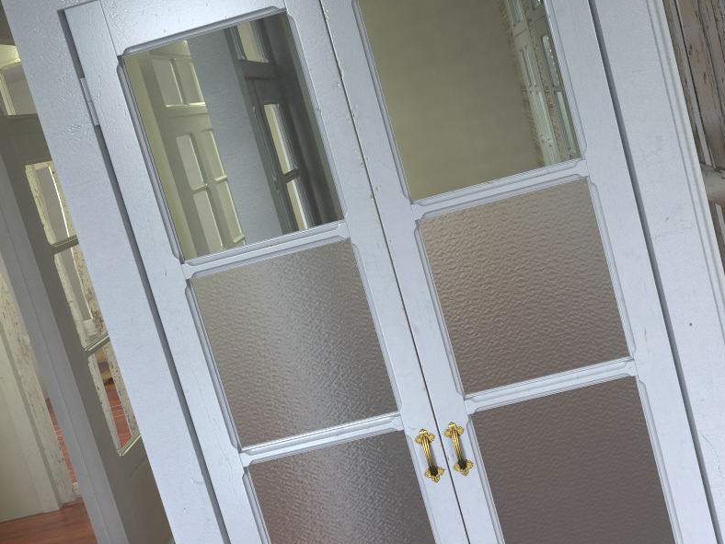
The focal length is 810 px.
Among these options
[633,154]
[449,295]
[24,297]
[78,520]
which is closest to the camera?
[633,154]

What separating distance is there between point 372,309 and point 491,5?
0.67m

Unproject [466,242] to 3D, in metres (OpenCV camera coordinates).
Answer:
(0.21, -0.06, 1.69)

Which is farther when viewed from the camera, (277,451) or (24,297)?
(24,297)

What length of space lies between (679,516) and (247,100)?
1263mm

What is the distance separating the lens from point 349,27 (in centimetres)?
159

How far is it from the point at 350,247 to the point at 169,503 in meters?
0.70

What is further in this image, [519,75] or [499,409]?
[499,409]

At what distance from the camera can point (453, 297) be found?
171cm

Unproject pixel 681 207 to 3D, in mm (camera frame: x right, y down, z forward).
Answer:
(637, -128, 1599)

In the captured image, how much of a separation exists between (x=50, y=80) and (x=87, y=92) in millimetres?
77

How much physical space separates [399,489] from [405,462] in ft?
0.21

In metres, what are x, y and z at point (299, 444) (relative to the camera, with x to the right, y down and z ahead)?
(-0.13, 0.37, 1.81)

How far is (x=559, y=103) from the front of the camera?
1.60 metres

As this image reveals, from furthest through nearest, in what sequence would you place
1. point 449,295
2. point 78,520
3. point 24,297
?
point 78,520, point 24,297, point 449,295

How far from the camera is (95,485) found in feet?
10.6

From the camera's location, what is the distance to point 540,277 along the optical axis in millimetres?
1686

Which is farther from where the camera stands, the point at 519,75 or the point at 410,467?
the point at 410,467

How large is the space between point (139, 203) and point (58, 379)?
166 centimetres

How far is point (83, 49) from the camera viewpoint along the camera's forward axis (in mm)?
1659

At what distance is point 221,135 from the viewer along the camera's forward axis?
5.53ft

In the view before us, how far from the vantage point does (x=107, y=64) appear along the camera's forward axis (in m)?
1.66

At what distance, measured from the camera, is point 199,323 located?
1.78 meters
